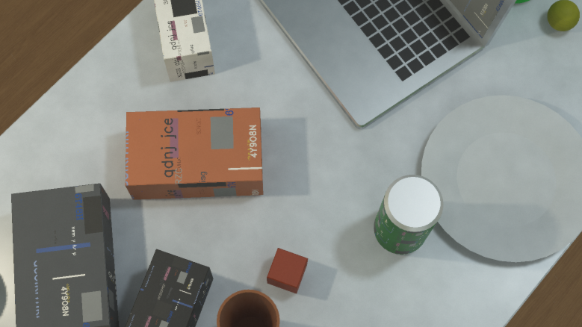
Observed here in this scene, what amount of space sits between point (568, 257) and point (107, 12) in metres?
1.117

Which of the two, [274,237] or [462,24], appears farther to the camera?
[462,24]

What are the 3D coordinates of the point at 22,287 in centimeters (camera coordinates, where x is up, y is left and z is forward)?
(-14.0, 30.4, 103.8)

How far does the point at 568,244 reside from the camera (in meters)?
1.131

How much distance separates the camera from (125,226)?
112.9 cm

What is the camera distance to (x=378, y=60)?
1192 mm

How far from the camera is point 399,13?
121.3 cm

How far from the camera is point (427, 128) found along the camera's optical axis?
117.6cm

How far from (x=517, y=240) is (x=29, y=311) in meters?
0.580

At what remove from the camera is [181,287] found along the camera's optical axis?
103.7cm

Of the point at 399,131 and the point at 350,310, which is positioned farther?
the point at 399,131

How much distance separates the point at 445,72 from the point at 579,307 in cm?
85.7

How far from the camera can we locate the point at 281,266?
1.078 m

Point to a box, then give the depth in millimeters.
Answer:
[193, 153], 1096 millimeters

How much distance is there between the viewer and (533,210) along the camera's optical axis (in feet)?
3.738

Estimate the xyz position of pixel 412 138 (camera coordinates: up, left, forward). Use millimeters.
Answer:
(32, -155, 1171)

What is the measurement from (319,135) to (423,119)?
135mm

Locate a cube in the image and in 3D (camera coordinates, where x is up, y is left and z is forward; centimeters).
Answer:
(287, 270), at (-12.5, 0.4, 107.7)

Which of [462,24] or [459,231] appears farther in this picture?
[462,24]

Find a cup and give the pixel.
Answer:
(248,320)
